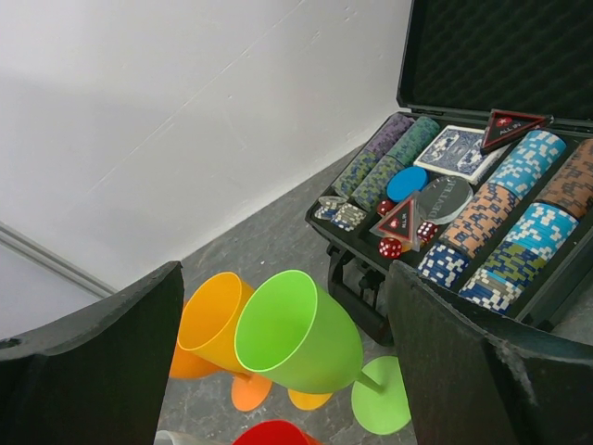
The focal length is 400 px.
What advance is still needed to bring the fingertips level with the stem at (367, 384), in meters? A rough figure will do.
0.04 m
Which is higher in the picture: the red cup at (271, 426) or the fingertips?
the fingertips
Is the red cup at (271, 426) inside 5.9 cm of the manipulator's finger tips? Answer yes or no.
no
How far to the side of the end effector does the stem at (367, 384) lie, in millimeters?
75 mm right
